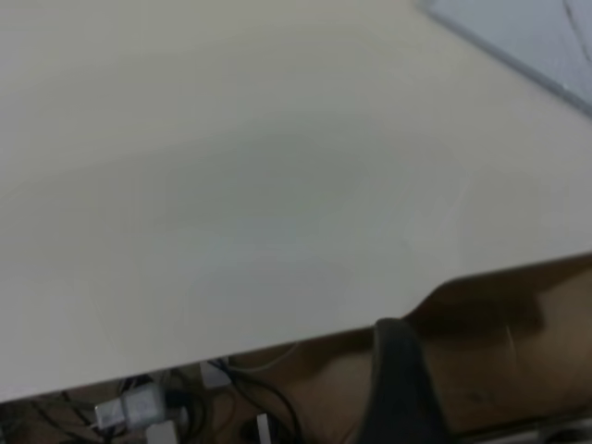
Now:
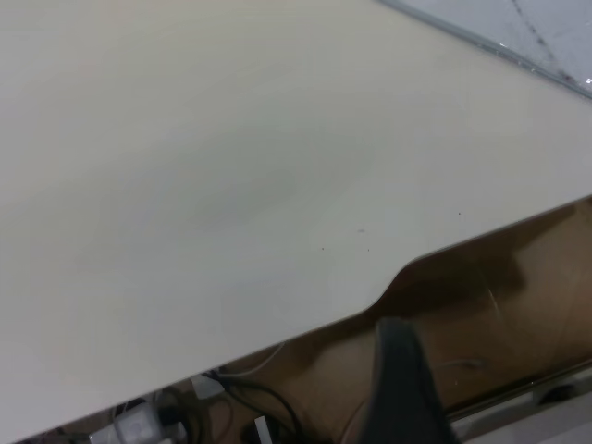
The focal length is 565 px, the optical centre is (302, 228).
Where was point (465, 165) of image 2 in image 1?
[513, 196]
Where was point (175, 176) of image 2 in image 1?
[235, 166]
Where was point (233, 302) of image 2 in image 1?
[273, 293]
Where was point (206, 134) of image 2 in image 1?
[270, 132]
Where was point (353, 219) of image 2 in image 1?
[398, 232]
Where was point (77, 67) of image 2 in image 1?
[159, 53]
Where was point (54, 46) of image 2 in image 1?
[140, 30]
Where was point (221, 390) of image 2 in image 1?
[228, 383]
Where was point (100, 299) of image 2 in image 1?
[151, 270]
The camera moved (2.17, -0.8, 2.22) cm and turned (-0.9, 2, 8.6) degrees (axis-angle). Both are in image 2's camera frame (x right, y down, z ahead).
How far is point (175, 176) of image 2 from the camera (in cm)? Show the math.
Same point in image 1: (235, 166)
Lens distortion: small
Corrected for the turn = (235, 166) rotated by (0.9, -2, -8.6) degrees = (206, 169)
Disparity in x = 206 − 175 = 31 px
Pixels from centre = 206 − 302 = -96 px
Depth = (focal length × move right − pixels from centre × move ahead) / disparity = (565 × 2.17 − (-96) × 2.22) / 31 = (1226.05 − (-213.12)) / 31 = 1439.17 / 31 = 46.4 cm
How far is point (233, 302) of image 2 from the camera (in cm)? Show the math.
Same point in image 1: (273, 293)
Lens distortion: small
Corrected for the turn = (273, 293) rotated by (0.9, -2, -8.6) degrees = (263, 289)
Disparity in x = 263 − 233 = 30 px
Pixels from centre = 263 − 302 = -39 px
Depth = (focal length × move right − pixels from centre × move ahead) / disparity = (565 × 2.17 − (-39) × 2.22) / 30 = (1226.05 − (-86.58)) / 30 = 1312.63 / 30 = 43.8 cm
